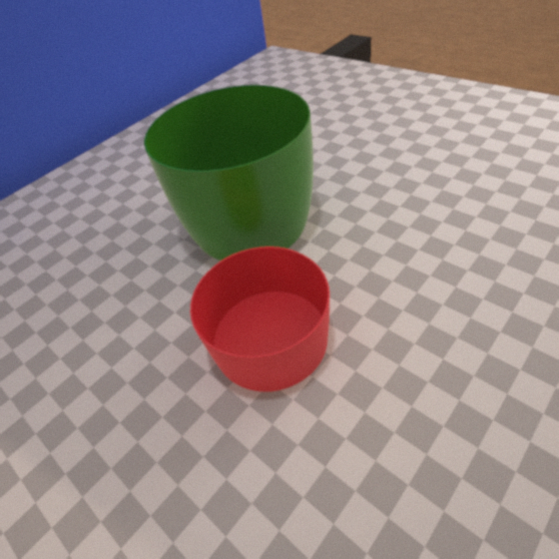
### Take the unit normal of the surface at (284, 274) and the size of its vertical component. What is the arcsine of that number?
4°.

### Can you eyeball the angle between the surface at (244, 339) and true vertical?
90°.

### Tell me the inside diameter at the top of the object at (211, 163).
6.3 inches.

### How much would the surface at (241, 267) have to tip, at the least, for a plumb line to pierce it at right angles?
87°.

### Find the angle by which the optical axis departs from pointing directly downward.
42°.

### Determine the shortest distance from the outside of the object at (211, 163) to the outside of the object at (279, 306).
1.3 inches.

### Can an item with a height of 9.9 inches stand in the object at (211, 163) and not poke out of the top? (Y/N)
N.

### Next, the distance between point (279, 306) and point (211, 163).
8.5 inches.

